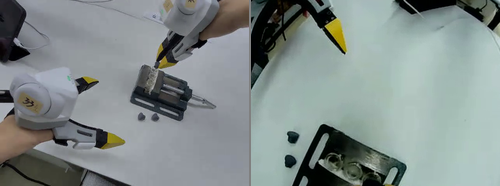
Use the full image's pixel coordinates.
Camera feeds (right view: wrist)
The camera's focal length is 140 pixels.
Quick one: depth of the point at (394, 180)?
~17.1 centimeters

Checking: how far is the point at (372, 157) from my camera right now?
~14.5 centimeters

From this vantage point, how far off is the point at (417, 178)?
~17.6 centimeters

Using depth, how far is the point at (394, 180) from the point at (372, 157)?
~6.4 centimeters

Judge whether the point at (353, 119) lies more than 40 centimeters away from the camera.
no

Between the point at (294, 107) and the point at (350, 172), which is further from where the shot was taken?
the point at (294, 107)

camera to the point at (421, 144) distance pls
~19.6 centimeters

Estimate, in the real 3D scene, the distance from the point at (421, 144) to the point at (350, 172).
~11.5 centimeters

